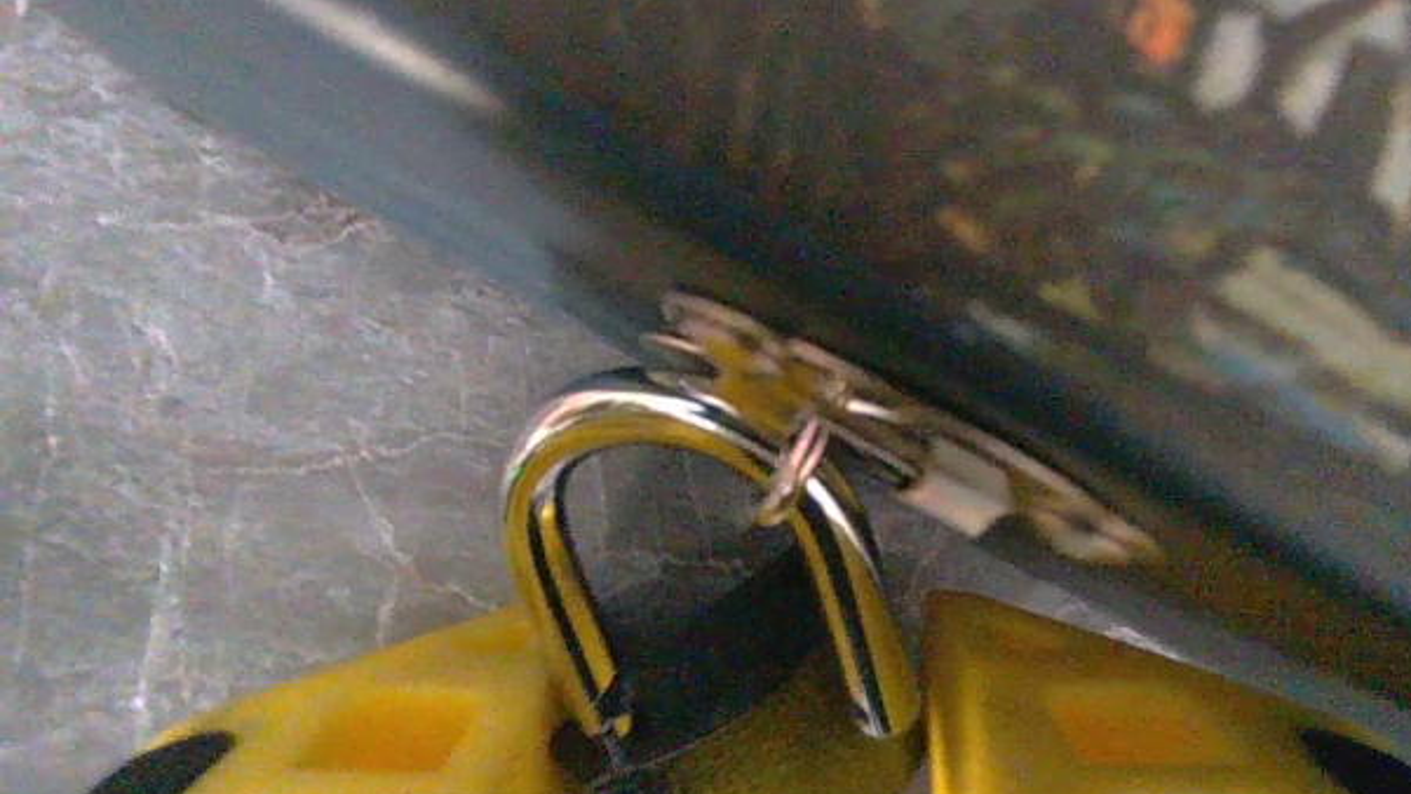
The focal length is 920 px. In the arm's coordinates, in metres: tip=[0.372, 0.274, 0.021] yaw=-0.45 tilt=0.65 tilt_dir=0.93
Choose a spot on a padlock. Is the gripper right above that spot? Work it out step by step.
Padlock: pixel (700, 677)
Spot straight below the gripper: (764, 636)
Error right in the image ≈ -0.008 m
Error up in the image ≈ 0.001 m
Image right, in the arm's axes = (cos(yaw), sin(yaw)) = (cos(-0.45), sin(-0.45)) = (0.900, -0.435)
Image up, in the arm's axes = (-sin(yaw), cos(yaw)) = (0.435, 0.900)
Move = error right × image right + error up × image up = -0.008 × (0.900, -0.435) + 0.001 × (0.435, 0.900) = (-0.007, 0.004) m
Target = tip + move = (0.372, 0.274) + (-0.007, 0.004) = (0.365, 0.278) m
Length of the move = √((-0.007)² + 0.004²) = 0.008 m
Lined up (within 0.02 m)? 0.008 < 0.02, so yes
